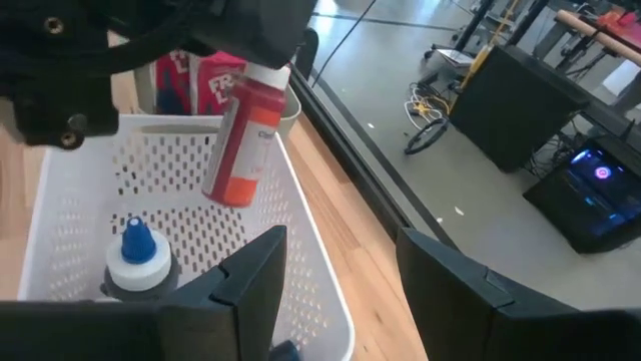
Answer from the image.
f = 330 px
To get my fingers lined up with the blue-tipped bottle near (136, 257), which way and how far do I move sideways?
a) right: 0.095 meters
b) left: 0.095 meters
b) left: 0.095 meters
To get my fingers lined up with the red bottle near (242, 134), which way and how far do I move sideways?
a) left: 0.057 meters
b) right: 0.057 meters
a) left: 0.057 meters
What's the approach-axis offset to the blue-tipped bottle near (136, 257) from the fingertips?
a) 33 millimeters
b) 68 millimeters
a) 33 millimeters
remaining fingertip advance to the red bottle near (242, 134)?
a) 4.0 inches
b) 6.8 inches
a) 4.0 inches
